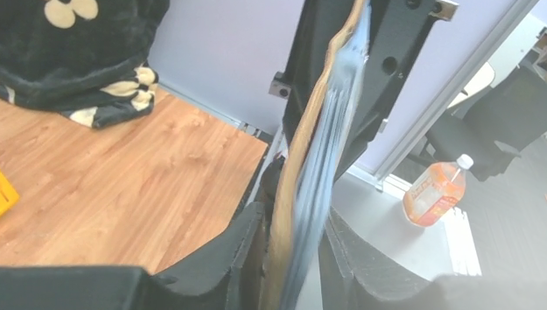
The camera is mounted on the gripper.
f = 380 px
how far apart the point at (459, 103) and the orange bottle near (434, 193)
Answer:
About 218.4 cm.
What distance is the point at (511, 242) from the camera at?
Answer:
About 262.0 cm.
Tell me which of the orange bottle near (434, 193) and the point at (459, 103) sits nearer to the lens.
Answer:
The orange bottle near (434, 193).
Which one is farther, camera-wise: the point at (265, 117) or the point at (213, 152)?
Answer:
The point at (265, 117).
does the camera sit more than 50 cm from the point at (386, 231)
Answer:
Yes.
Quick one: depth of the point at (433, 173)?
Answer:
About 85.8 cm.
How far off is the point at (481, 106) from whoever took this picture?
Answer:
About 261.0 cm.
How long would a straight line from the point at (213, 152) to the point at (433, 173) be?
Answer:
About 50.3 cm.
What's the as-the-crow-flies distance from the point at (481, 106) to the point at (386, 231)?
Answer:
About 220.0 cm.
